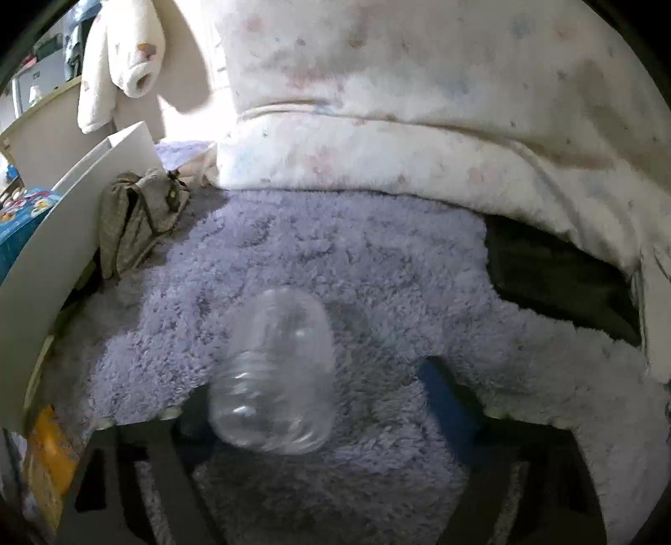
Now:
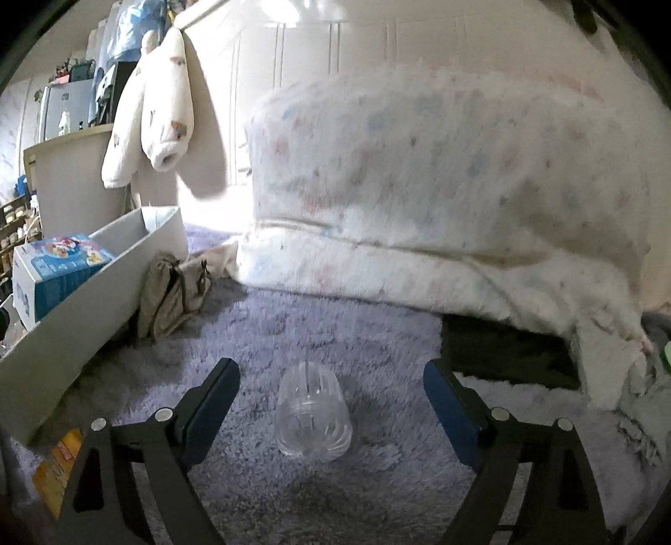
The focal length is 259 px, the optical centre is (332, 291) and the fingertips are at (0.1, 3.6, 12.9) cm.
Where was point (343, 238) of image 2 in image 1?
[344, 114]
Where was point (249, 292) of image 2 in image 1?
[230, 197]
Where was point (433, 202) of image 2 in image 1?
[465, 65]
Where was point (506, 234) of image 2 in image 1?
[567, 120]
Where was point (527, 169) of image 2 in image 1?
[589, 46]
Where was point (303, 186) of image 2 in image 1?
[285, 60]
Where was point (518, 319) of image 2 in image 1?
[579, 236]
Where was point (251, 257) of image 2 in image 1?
[231, 155]
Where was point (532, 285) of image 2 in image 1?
[596, 196]
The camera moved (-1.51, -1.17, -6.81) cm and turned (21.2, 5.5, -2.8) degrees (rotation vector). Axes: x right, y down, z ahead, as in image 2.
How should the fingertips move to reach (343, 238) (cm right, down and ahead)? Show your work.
Same point in image 1: (344, 114)
Lens distortion: too large to triangulate
Depth: about 27.8 cm
Right of the camera: about 1.3 cm
Down from the camera: about -5.8 cm
From the fingertips = (right, down, depth) - fingertips = (1.3, -5.8, 27.8) - (0.1, 3.6, 12.9) = (1.2, -9.4, 14.9) cm
Between the fingers? no
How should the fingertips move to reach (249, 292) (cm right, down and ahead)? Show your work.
Same point in image 1: (230, 197)
Lens distortion: too large to triangulate
Depth: about 28.0 cm
Right of the camera: about -9.3 cm
Down from the camera: about 0.1 cm
From the fingertips = (right, down, depth) - fingertips = (-9.3, 0.1, 28.0) - (0.1, 3.6, 12.9) = (-9.4, -3.5, 15.1) cm
Between the fingers? no
